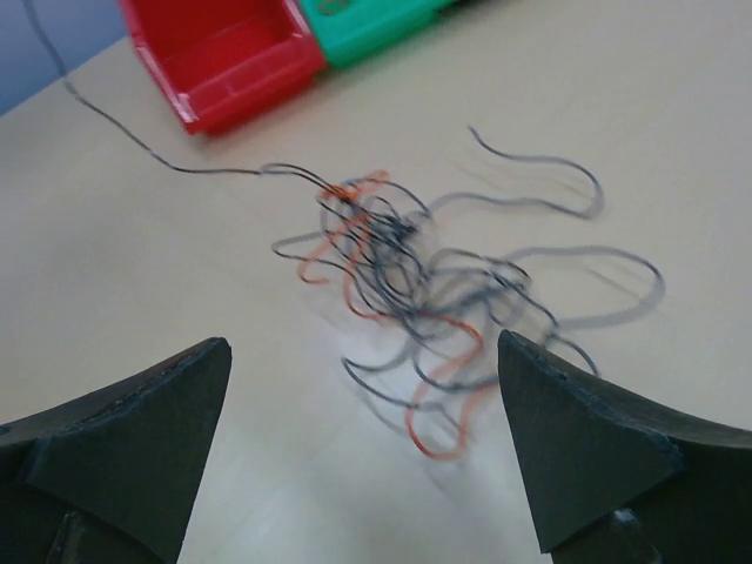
Project the fingertip-to-red bin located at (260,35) vector onto the approach axis: how long is it?
Answer: The red bin: 393 mm.
Could you work out how far sideways the hand has to go to line up with the red bin?
Answer: About 107 mm to the left.
